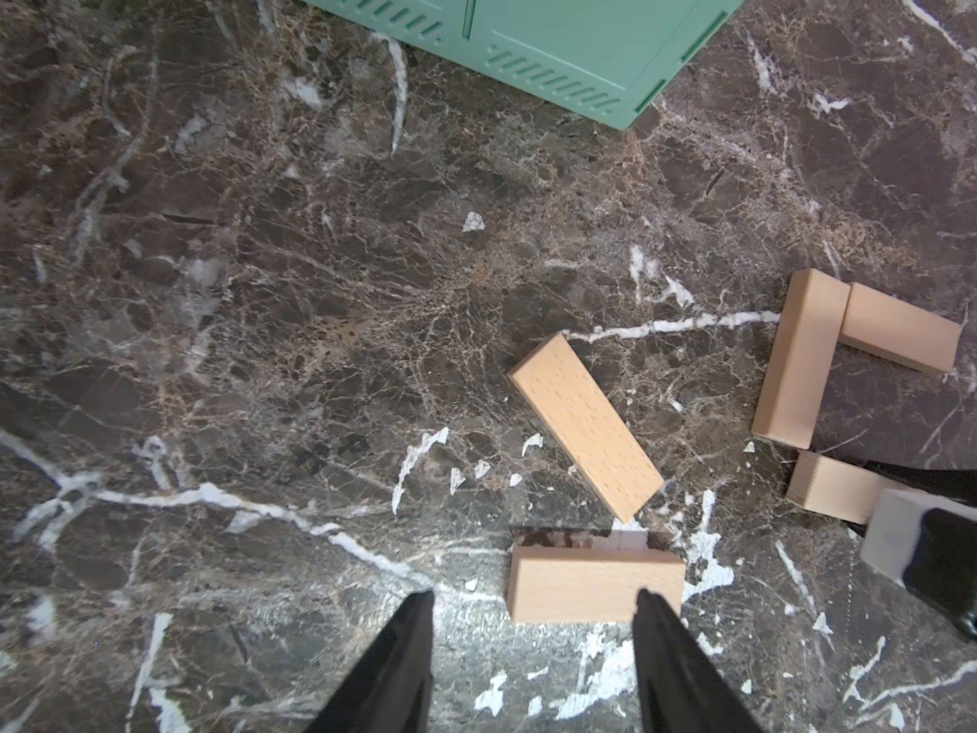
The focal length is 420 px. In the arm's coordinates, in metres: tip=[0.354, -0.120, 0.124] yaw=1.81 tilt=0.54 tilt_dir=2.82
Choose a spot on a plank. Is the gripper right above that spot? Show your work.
Plank: at (555, 382)
Where the gripper would land: (465, 486)
Offset right in the image ≈ 0.039 m
Offset up in the image ≈ 0.046 m
Image right, in the arm's axes = (cos(yaw), sin(yaw)) = (cos(1.81), sin(1.81)) = (-0.237, 0.972)
Image up, in the arm's axes = (-sin(yaw), cos(yaw)) = (-0.972, -0.237)
Move = offset right · image right + offset up · image up = 0.039 · (-0.237, 0.972) + 0.046 · (-0.972, -0.237) = (-0.054, 0.027) m
Goal = tip + move = (0.354, -0.120) + (-0.054, 0.027) = (0.300, -0.093) m
Distance to move = √((-0.054)² + 0.027²) = 0.060 m
Lined up (within 0.02 m)? 0.060 ≥ 0.02, so no
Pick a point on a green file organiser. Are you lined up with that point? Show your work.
Green file organiser: at (593, 56)
Where the gripper would land: (465, 486)
Offset right in the image ≈ 0.045 m
Offset up in the image ≈ 0.168 m
Image right, in the arm's axes = (cos(yaw), sin(yaw)) = (cos(1.81), sin(1.81)) = (-0.237, 0.972)
Image up, in the arm's axes = (-sin(yaw), cos(yaw)) = (-0.972, -0.237)
Move = offset right · image right + offset up · image up = 0.045 · (-0.237, 0.972) + 0.168 · (-0.972, -0.237) = (-0.174, 0.004) m
Goal = tip + move = (0.354, -0.120) + (-0.174, 0.004) = (0.180, -0.116) m
Distance to move = √((-0.174)² + 0.004²) = 0.174 m
Lined up (within 0.02 m)? 0.174 ≥ 0.02, so no
